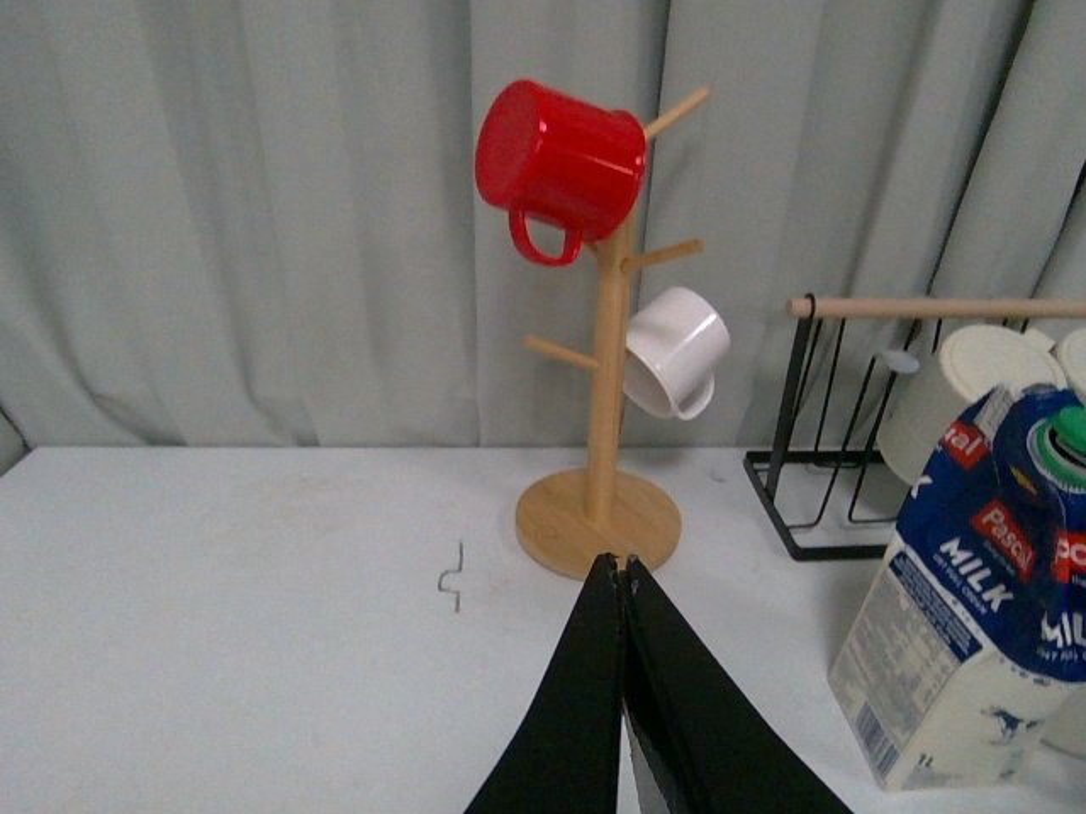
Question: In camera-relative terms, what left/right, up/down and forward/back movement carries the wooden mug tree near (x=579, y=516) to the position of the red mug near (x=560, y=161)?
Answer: left: 0.7 in, up: 8.0 in and back: 6.9 in

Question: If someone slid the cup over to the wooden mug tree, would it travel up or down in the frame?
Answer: down

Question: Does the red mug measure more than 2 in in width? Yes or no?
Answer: yes

